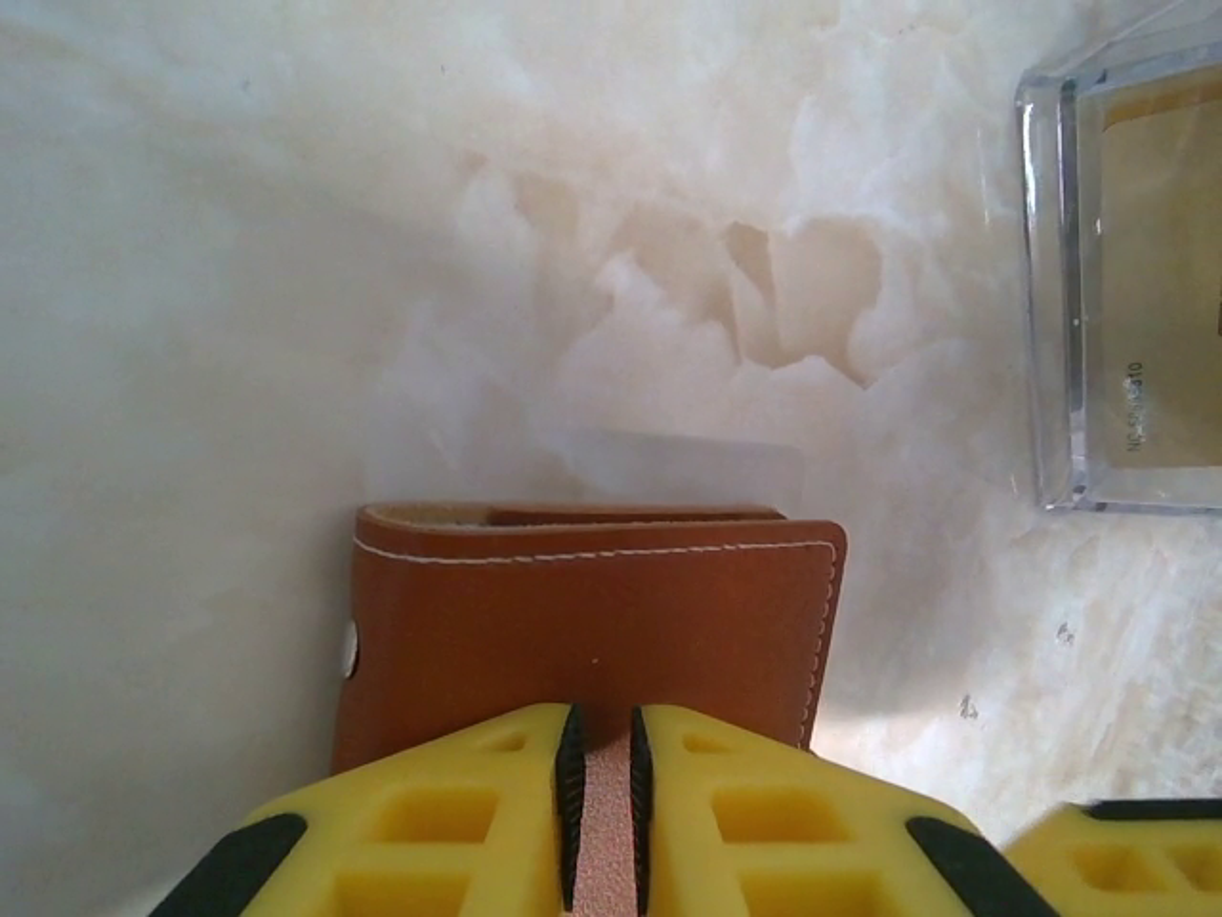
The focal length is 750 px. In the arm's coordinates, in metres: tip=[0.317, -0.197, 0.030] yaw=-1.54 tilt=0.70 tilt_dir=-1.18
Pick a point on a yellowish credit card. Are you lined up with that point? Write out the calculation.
Yellowish credit card: pixel (1156, 287)
Where the gripper would land if lowered straight down: (593, 730)
Error right in the picture ≈ 0.153 m
Error up in the picture ≈ 0.055 m
Picture right, in the arm's axes = (cos(yaw), sin(yaw)) = (cos(-1.54), sin(-1.54)) = (0.031, -1.000)
Picture up, in the arm's axes = (-sin(yaw), cos(yaw)) = (1.000, 0.031)
Move = error right × picture right + error up × picture up = 0.153 × (0.031, -1.000) + 0.055 × (1.000, 0.031) = (0.060, -0.151) m
Target = tip + move = (0.317, -0.197) + (0.060, -0.151) = (0.377, -0.348) m
Distance to move = √(0.060² + (-0.151)²) = 0.162 m
Lined up (within 0.02 m)? 0.162 ≥ 0.02, so no
